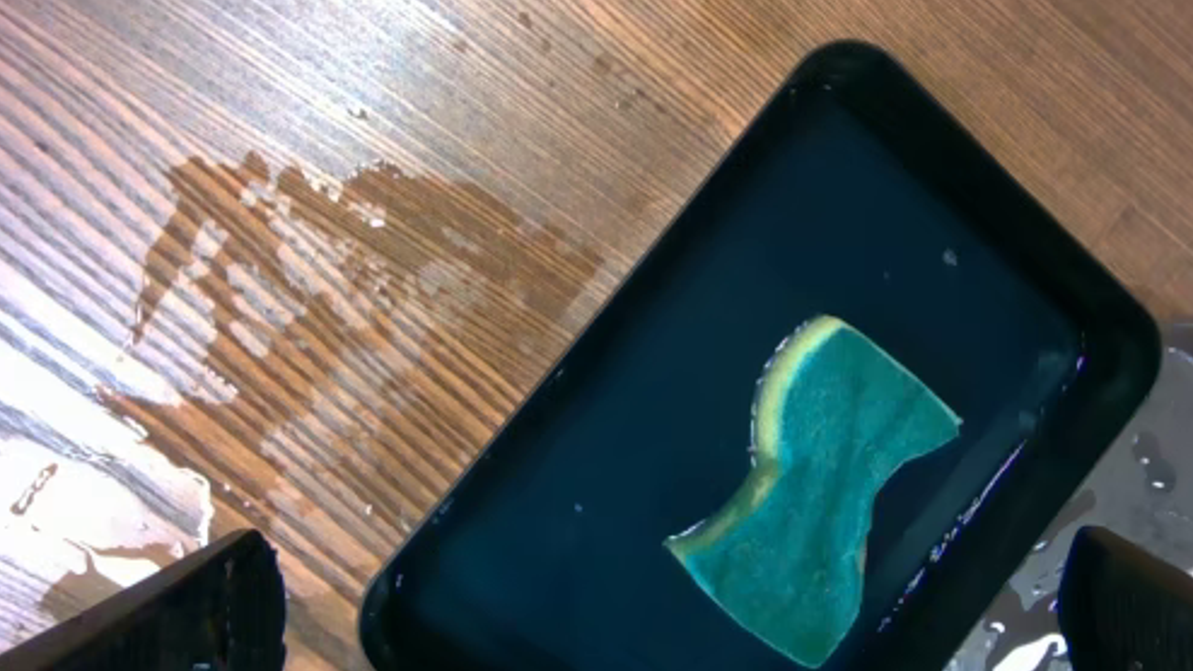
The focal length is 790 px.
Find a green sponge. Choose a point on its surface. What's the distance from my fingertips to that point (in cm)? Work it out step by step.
Where the fingertips would meet: pixel (664, 573), depth ≈ 9.5 cm
Green sponge: pixel (851, 416), depth ≈ 28.5 cm
Forward = object depth - fingertip depth = 28.5 - 9.5 = 19.0 cm
Right of the fingertips ≈ 6.6 cm
Down from the fingertips ≈ 1.0 cm
Straight-line distance = √(forward² + right² + down²) = √(19.0² + 6.6² + 1.0²) = 20.1 cm
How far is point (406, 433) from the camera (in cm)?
28.7
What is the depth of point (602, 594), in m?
0.300
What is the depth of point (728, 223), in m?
0.302
